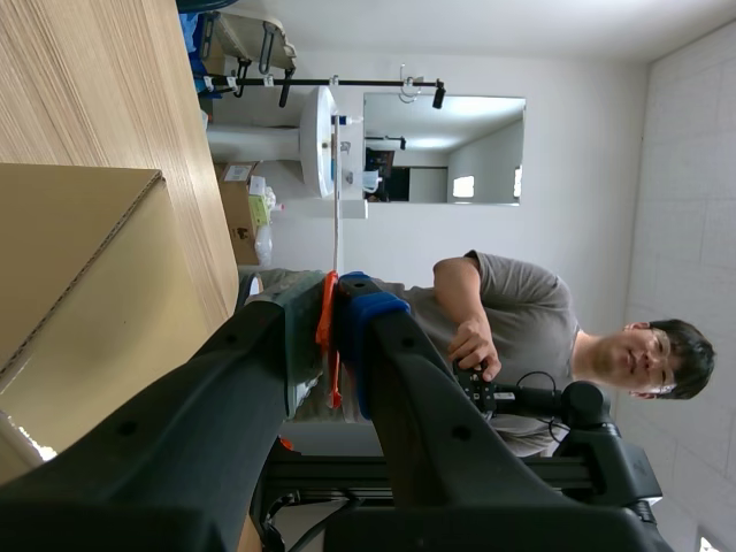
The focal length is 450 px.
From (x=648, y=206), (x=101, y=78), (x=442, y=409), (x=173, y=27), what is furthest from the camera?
(x=648, y=206)

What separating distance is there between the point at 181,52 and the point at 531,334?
84.3 centimetres

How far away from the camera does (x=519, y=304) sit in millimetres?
1000

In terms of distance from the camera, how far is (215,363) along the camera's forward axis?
7.9cm

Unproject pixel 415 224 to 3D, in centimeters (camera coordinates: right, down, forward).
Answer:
(22.5, -26.6, 248.1)

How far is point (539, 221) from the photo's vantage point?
2.445 metres

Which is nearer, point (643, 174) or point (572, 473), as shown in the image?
point (572, 473)

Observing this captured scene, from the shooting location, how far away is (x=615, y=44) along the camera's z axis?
2.078m

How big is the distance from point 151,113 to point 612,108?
2.530 metres

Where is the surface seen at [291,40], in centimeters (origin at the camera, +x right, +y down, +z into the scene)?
(-40.4, -113.1, 217.1)

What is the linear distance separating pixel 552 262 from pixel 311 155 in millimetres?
1420

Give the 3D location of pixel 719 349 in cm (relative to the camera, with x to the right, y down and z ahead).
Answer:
(142.8, 31.4, 183.7)

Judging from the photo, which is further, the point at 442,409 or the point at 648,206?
the point at 648,206

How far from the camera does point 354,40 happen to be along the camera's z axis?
84.85 inches

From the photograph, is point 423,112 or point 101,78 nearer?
point 101,78

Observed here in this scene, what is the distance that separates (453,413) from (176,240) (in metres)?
0.140

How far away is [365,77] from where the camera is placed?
2340 mm

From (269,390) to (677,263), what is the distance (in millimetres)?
2461

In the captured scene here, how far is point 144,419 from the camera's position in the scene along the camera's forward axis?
0.064 m

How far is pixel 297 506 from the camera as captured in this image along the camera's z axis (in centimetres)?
90.8

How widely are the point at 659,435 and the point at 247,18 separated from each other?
2.649m

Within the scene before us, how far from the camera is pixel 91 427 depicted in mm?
121

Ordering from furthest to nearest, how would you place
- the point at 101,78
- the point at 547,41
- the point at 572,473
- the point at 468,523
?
the point at 547,41
the point at 572,473
the point at 101,78
the point at 468,523
